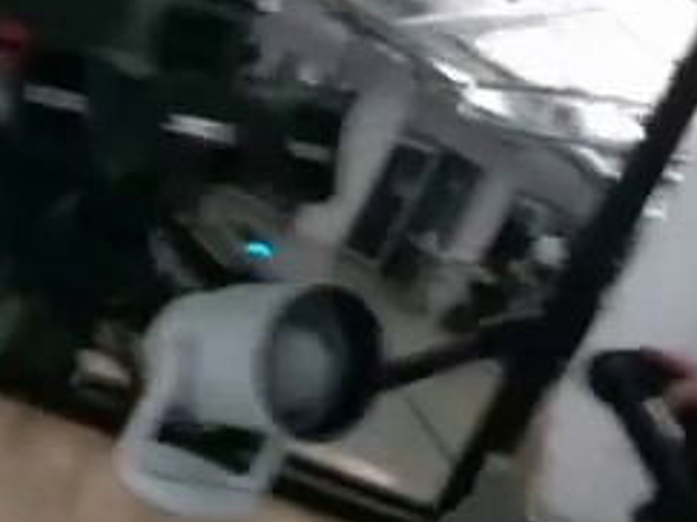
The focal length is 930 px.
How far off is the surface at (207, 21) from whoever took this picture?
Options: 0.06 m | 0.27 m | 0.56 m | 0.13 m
0.56 m
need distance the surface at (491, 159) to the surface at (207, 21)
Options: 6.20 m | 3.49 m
3.49 m
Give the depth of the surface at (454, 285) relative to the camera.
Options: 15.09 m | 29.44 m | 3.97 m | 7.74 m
3.97 m
